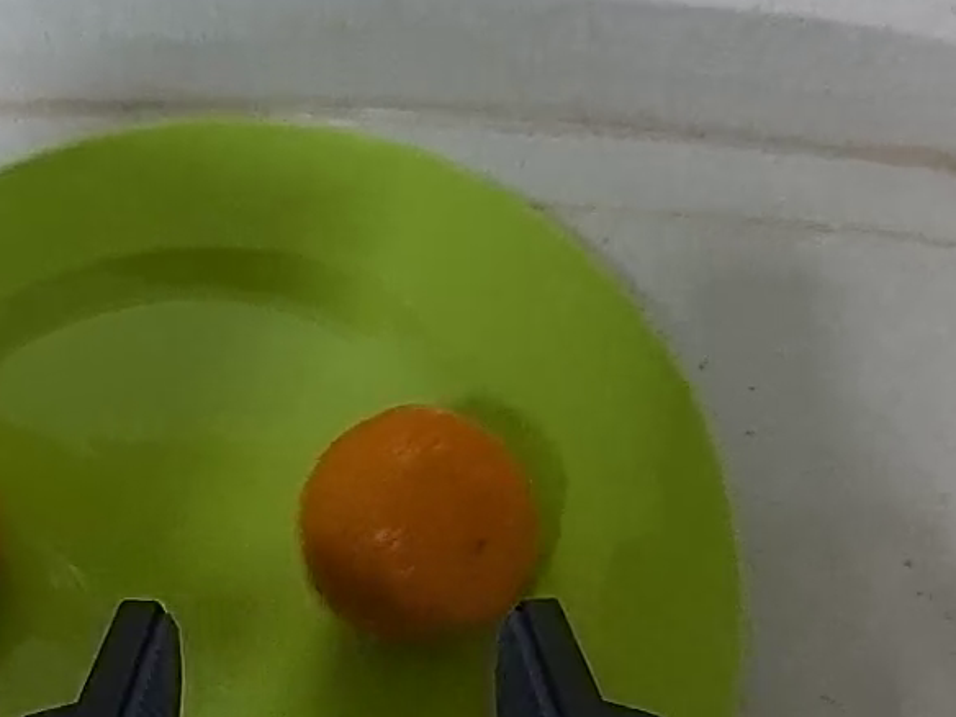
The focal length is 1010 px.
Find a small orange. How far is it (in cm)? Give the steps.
Location: (418, 518)
Opposite edges: (303, 543), (533, 500)
Apparent size = √((533 − 303)² + (543 − 500)²) = 234 px
Physical size ≈ 3.9 cm
Depth = focal length × physical size / apparent size = 1010 × 3.9 / 234 = 16.8 cm
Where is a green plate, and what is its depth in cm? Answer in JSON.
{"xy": [144, 326], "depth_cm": 22.6}
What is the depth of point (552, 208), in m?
0.243
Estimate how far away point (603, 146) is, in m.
0.254
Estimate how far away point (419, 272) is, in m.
0.217
